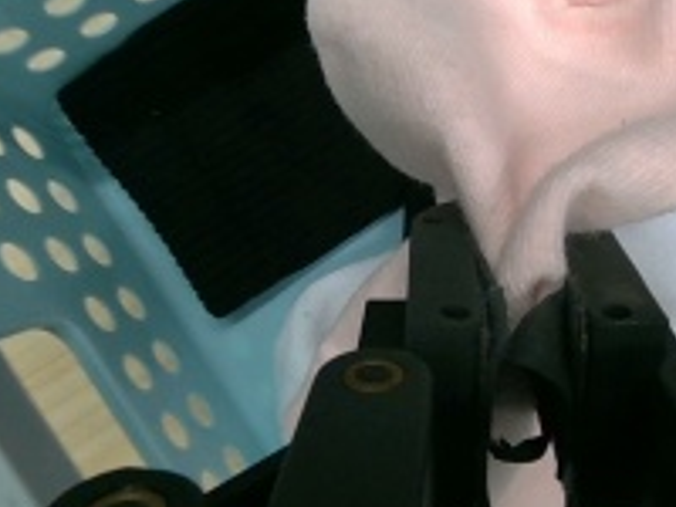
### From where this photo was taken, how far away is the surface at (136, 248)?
approximately 19.8 centimeters

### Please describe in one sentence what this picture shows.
A black robotic gripper is grasping a piece of pale pink fabric over a blue perforated basket that also contains a black ribbed cloth item.

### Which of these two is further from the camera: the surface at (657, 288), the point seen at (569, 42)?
the surface at (657, 288)

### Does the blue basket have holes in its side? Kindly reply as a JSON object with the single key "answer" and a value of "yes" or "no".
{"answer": "yes"}

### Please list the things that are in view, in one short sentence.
In view are a black gripper, pale pink fabric, a black ribbed cloth item, some whitish fabric and a blue perforated basket.

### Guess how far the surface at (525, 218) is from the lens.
approximately 8.6 centimeters

